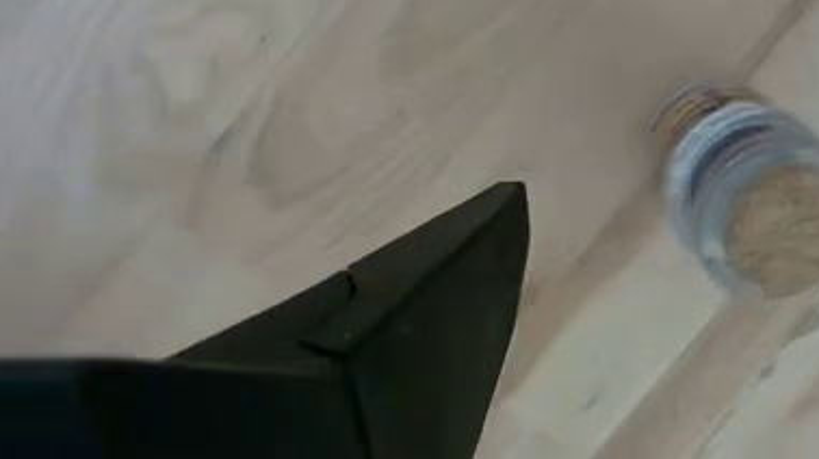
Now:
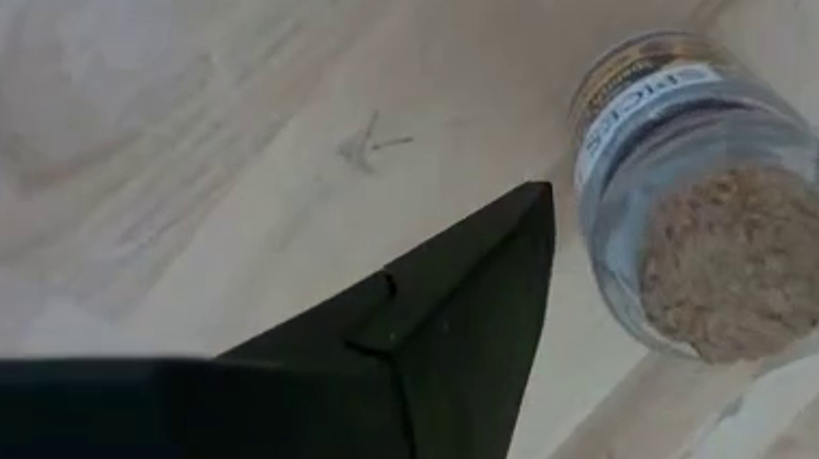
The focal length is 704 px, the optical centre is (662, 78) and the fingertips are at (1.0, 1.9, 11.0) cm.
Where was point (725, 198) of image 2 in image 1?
[779, 185]
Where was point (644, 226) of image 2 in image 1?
[726, 205]
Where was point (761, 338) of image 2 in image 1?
[802, 278]
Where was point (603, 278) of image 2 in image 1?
[700, 240]
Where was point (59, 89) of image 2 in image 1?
[303, 136]
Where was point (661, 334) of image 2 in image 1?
[739, 276]
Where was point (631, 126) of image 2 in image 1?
[708, 145]
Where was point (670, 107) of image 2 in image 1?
[734, 131]
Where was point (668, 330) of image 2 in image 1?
[743, 273]
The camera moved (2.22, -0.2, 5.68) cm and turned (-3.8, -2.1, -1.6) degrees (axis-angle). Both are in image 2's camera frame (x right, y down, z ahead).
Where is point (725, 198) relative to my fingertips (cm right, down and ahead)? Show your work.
Match in image 1: (779, 185)
Lens distortion: small
With the camera's turn undone = (779, 185) rotated by (3.8, 2.1, 1.6) degrees = (802, 142)
Shift in x = 802 - 725 = 77 px
Pixels from centre = 802 - 662 = 140 px
Depth = (focal length * move right - pixels from centre * move ahead) / shift = (704 * 2.22 - 140 * 5.68) / 77 = (1562.88 - 795.2) / 77 = 767.68 / 77 = 10.0 cm
Right of the camera = (x - centre x) * depth / focal length = (725 - 662) * 10.0 / 704 = 0.9 cm
Down from the camera = (y - centre y) * depth / focal length = (198 - 78) * 10.0 / 704 = 1.7 cm
Offset = (right, down, depth) - fingertips = (0.9, 1.7, 10.0) - (1.0, 1.9, 11.0) = (-0.1, -0.2, -1.0) cm
If I closed now, would that point be between the fingertips? yes
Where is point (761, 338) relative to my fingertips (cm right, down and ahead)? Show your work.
Match in image 1: (802, 278)
Lens distortion: small
With the camera's turn undone = (802, 278) rotated by (3.8, 2.1, 1.6) degrees = (822, 234)
Shift in y = 234 - 338 = -104 px
Pixels from centre = 234 - 78 = 156 px
Depth = (focal length * move down - pixels from centre * move ahead) / shift = (704 * (-0.2) - 156 * 5.68) / (-104) = (-140.8 - 886.08) / (-104) = -1026.88 / (-104) = 9.9 cm
Right of the camera = (x - centre x) * depth / focal length = (761 - 662) * 9.9 / 704 = 1.4 cm
Down from the camera = (y - centre y) * depth / focal length = (338 - 78) * 9.9 / 704 = 3.7 cm
Offset = (right, down, depth) - fingertips = (1.4, 3.7, 9.9) - (1.0, 1.9, 11.0) = (0.4, 1.8, -1.1) cm
If I closed now, would that point be between the fingertips? maybe
